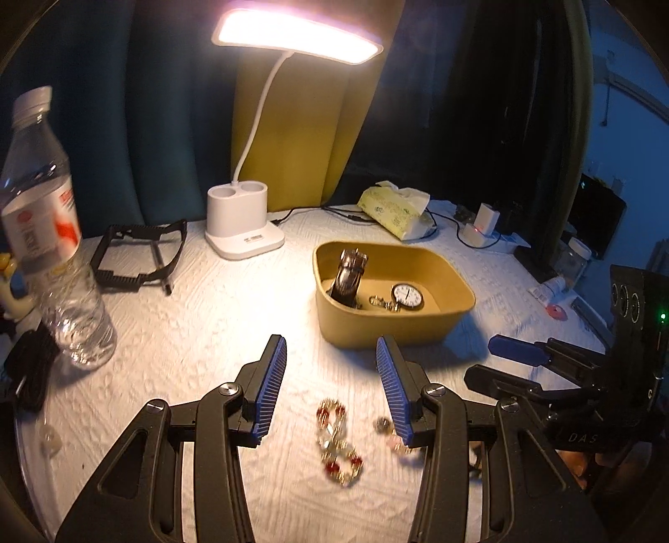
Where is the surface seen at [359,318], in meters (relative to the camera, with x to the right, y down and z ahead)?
(0.022, 0.036, 0.199)

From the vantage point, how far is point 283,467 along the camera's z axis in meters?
0.13

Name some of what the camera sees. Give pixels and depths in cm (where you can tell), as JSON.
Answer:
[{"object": "wristwatch", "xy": [349, 276], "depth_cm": 21.6}, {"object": "red-beaded bracelet", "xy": [339, 443]}, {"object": "desk lamp", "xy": [247, 234], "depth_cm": 34.8}, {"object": "tan tray", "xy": [452, 322], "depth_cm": 22.4}]

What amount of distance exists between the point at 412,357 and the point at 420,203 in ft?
0.95

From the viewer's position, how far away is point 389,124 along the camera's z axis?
54.7 centimetres

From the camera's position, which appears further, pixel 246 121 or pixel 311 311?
pixel 246 121

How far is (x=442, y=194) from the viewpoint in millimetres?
719

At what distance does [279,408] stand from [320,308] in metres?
0.10

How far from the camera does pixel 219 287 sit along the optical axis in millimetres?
267

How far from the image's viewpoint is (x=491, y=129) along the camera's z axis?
31.31 inches

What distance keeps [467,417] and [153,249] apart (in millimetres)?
378

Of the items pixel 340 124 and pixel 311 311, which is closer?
pixel 311 311

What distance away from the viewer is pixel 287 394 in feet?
0.60

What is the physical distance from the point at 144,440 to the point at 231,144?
16.18 inches

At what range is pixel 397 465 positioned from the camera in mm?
146

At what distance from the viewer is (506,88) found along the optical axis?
2.168 feet

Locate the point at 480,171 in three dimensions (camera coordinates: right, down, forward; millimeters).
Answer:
(588, -403, 841)

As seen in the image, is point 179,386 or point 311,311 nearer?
point 179,386
